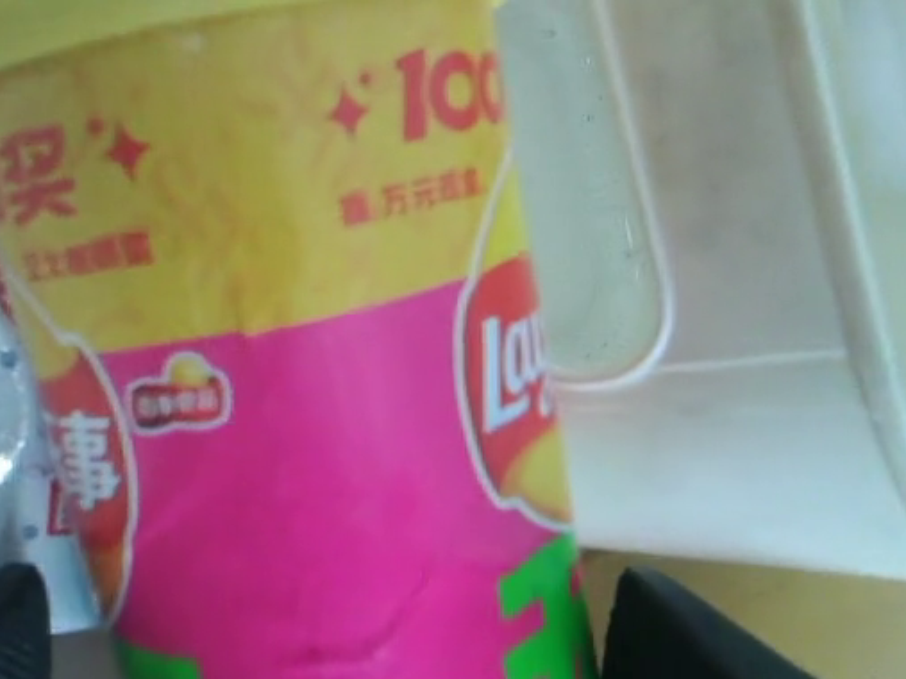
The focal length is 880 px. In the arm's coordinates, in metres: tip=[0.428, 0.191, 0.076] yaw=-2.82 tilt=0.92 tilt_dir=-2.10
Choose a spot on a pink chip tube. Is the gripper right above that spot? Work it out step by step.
Pink chip tube: pixel (311, 535)
Spot straight below the gripper: (339, 625)
Gap right in the image ≈ -0.024 m
Gap up in the image ≈ 0.011 m
Image right, in the arm's axes = (cos(yaw), sin(yaw)) = (cos(-2.82), sin(-2.82)) = (-0.949, -0.316)
Image up, in the arm's axes = (-sin(yaw), cos(yaw)) = (0.316, -0.949)
Move = gap right · image right + gap up · image up = -0.024 · (-0.949, -0.316) + 0.011 · (0.316, -0.949) = (0.026, -0.003) m
New position = tip + move = (0.428, 0.191) + (0.026, -0.003) = (0.454, 0.188) m
Length of the move = √(0.026² + (-0.003)²) = 0.026 m
Lined up (within 0.02 m)? 0.026 ≥ 0.02, so no
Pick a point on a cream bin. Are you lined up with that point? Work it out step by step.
Cream bin: pixel (722, 360)
Spot straight below the gripper: (339, 625)
Gap right in the image ≈ 0.030 m
Gap up in the image ≈ 0.036 m
Image right, in the arm's axes = (cos(yaw), sin(yaw)) = (cos(-2.82), sin(-2.82)) = (-0.949, -0.316)
Image up, in the arm's axes = (-sin(yaw), cos(yaw)) = (0.316, -0.949)
Move = gap right · image right + gap up · image up = 0.030 · (-0.949, -0.316) + 0.036 · (0.316, -0.949) = (-0.017, -0.044) m
New position = tip + move = (0.428, 0.191) + (-0.017, -0.044) = (0.411, 0.147) m
Length of the move = √((-0.017)² + (-0.044)²) = 0.047 m
Lined up (within 0.02 m)? 0.047 ≥ 0.02, so no
